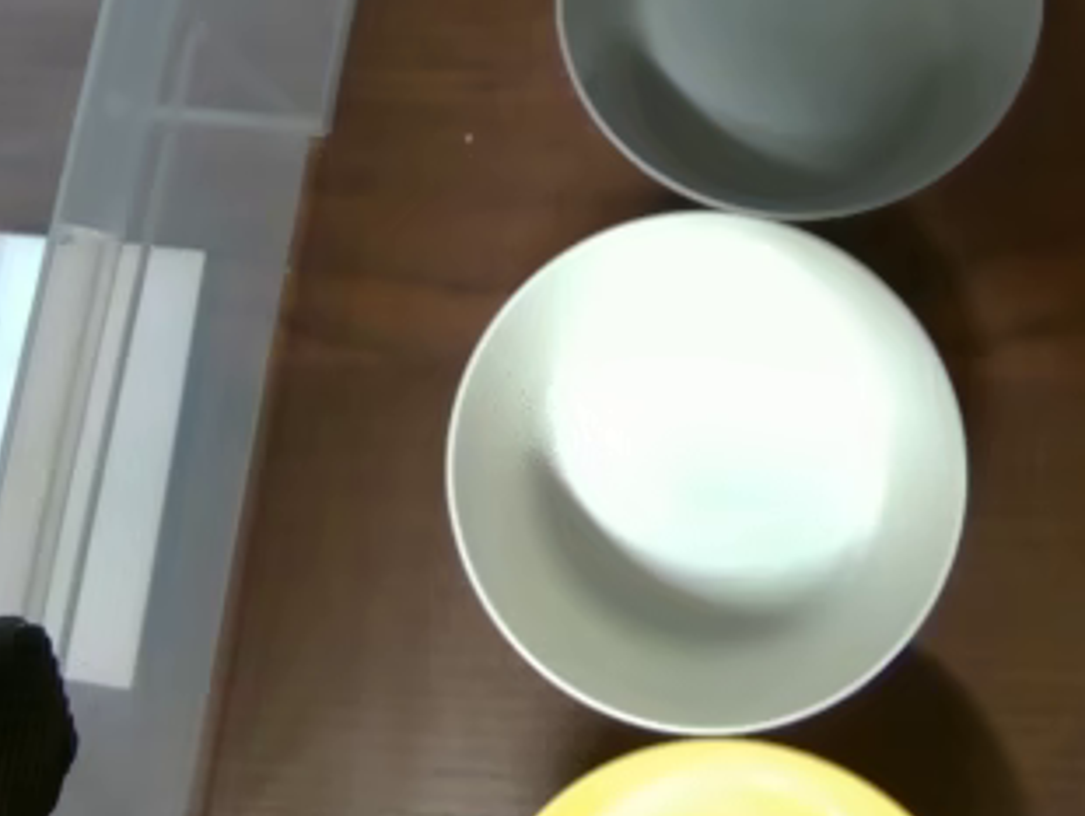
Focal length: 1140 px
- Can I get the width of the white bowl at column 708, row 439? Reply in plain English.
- 119 mm wide.
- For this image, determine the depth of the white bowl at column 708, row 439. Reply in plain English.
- The white bowl at column 708, row 439 sits about 304 mm away.
